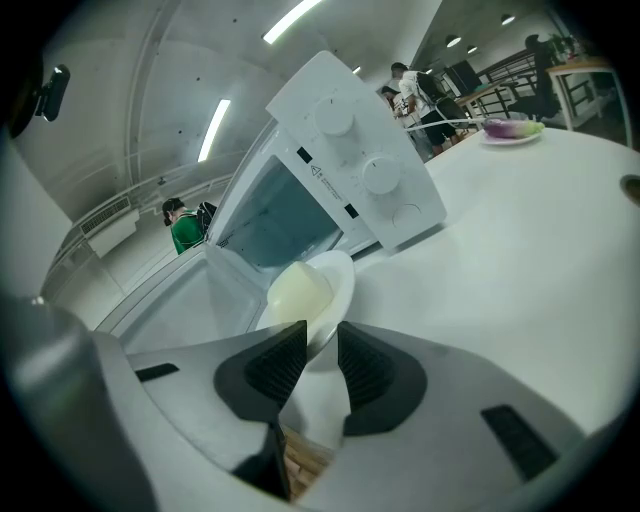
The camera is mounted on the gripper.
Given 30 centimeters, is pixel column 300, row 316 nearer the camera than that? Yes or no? yes
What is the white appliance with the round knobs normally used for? Heating up food
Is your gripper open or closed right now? My gripper is partly open, with a narrow gap between its jaws.
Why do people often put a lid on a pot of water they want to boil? To trap heat so it boils faster
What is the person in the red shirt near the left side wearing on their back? The person on the left is wearing a green shirt, not a red one, and has a dark backpack on.
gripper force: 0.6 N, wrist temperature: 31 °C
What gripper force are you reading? 0.6 N
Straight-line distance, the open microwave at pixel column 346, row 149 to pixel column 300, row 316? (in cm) 17.3 centimeters
